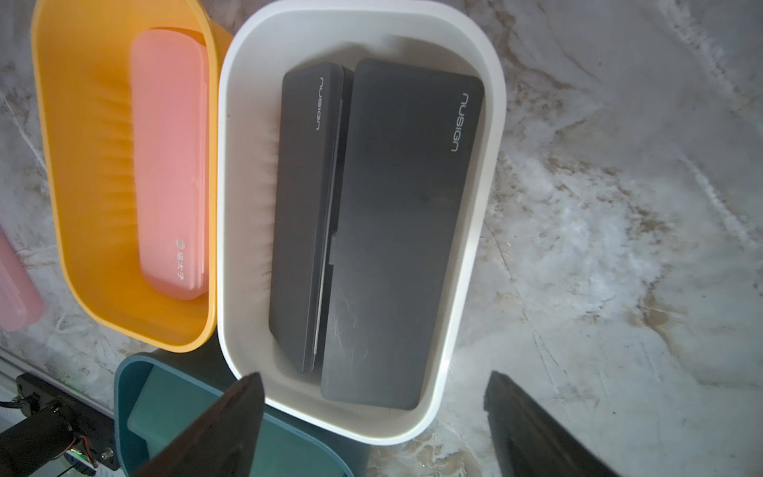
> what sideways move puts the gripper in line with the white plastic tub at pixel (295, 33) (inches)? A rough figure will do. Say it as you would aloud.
left: two inches
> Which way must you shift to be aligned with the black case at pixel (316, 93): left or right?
left
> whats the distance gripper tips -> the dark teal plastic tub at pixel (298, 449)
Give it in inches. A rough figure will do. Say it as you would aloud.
seven inches
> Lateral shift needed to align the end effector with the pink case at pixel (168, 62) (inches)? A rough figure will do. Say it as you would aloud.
left: seven inches
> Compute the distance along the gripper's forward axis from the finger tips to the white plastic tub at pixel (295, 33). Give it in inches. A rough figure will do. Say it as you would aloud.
five inches
